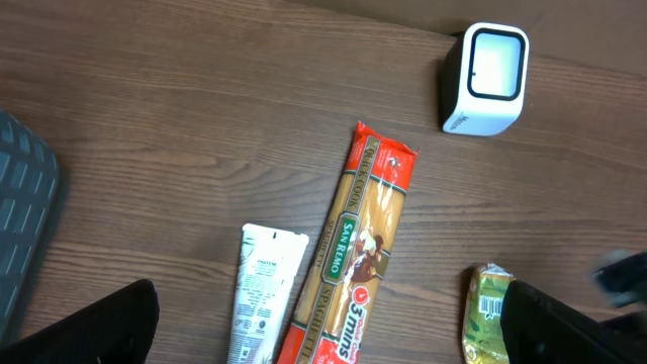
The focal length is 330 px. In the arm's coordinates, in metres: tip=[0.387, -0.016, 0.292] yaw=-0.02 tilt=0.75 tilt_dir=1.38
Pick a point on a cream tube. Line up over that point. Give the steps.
Cream tube: pixel (273, 248)
Going straight down, the gripper lands at: (283, 282)
Gap right in the picture: about -0.013 m
Gap up in the picture: about 0.036 m
Picture right, in the arm's axes = (cos(yaw), sin(yaw)) = (cos(-0.02), sin(-0.02)) = (1.000, -0.020)
Picture up, in the arm's axes = (-sin(yaw), cos(yaw)) = (0.020, 1.000)
Move = gap right * picture right + gap up * picture up = -0.013 * (1.000, -0.020) + 0.036 * (0.020, 1.000) = (-0.012, 0.036) m
Goal = tip + move = (0.387, -0.016) + (-0.012, 0.036) = (0.375, 0.020) m
Length of the move = sqrt((-0.012)^2 + 0.036^2) = 0.038 m
Already lined up (within 0.02 m)? 0.038 >= 0.02, so no
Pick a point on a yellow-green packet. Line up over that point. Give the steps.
Yellow-green packet: pixel (483, 347)
Going straight down, the gripper lands at: (283, 282)
Gap right in the picture: about 0.227 m
Gap up in the picture: about -0.069 m
Picture right, in the arm's axes = (cos(yaw), sin(yaw)) = (cos(-0.02), sin(-0.02)) = (1.000, -0.020)
Picture up, in the arm's axes = (-sin(yaw), cos(yaw)) = (0.020, 1.000)
Move = gap right * picture right + gap up * picture up = 0.227 * (1.000, -0.020) + (-0.069) * (0.020, 1.000) = (0.226, -0.074) m
Goal = tip + move = (0.387, -0.016) + (0.226, -0.074) = (0.613, -0.090) m
Length of the move = sqrt(0.226^2 + (-0.074)^2) = 0.238 m
Already lined up (within 0.02 m)? 0.238 >= 0.02, so no
